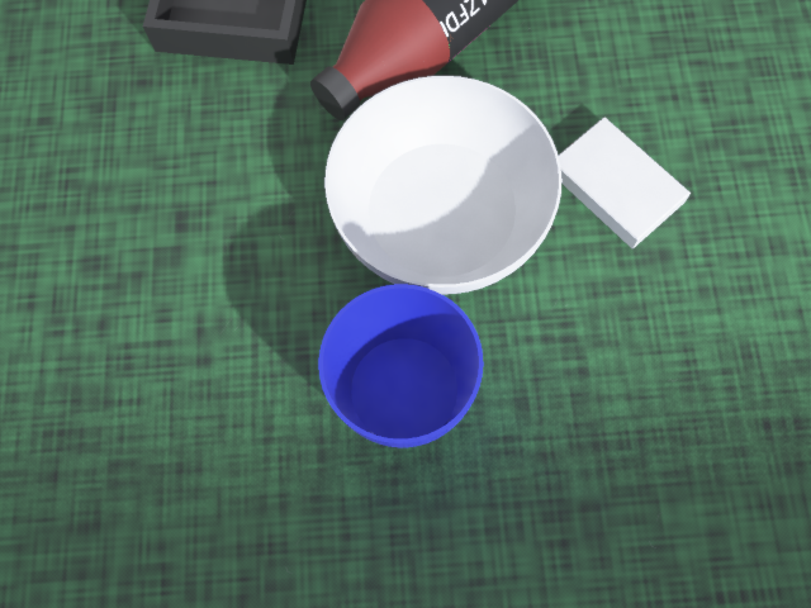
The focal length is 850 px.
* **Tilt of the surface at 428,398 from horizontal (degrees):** 0
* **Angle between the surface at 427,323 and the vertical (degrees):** 10
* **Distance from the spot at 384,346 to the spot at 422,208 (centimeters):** 9.2
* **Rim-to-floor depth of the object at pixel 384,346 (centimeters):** 5.9
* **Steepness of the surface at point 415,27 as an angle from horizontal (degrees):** 31
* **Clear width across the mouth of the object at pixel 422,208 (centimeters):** 13.0
